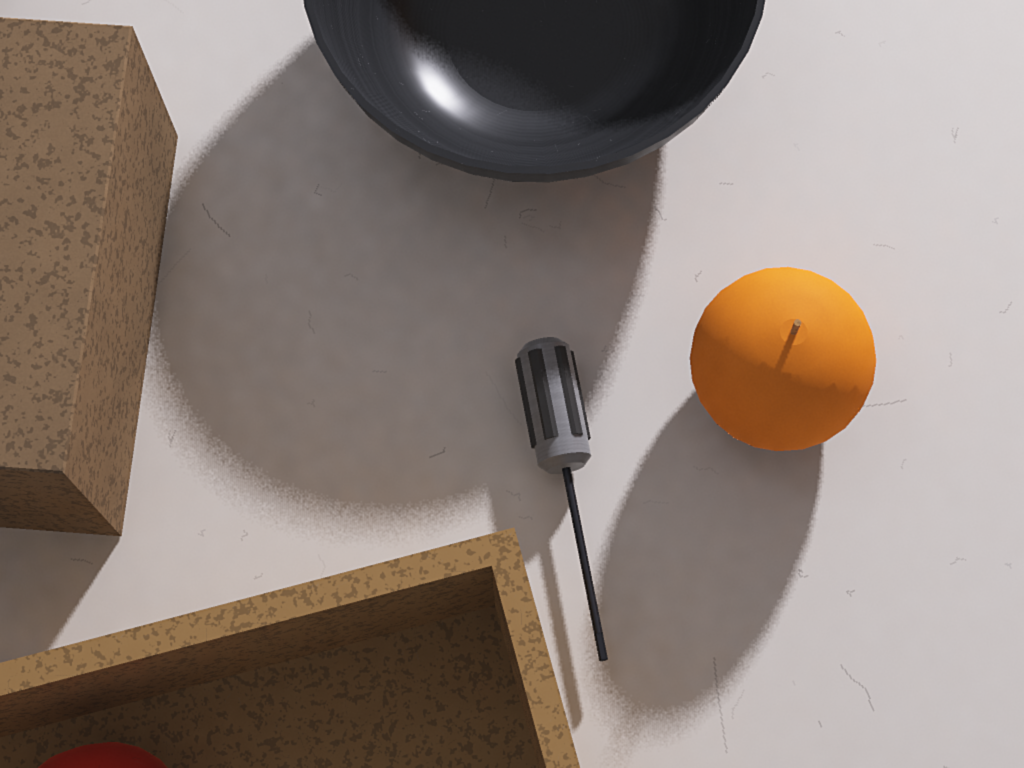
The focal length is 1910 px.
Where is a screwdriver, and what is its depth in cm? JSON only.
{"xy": [559, 435], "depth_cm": 70.8}
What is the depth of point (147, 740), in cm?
69.4
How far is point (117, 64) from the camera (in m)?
0.673
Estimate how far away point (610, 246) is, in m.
0.753
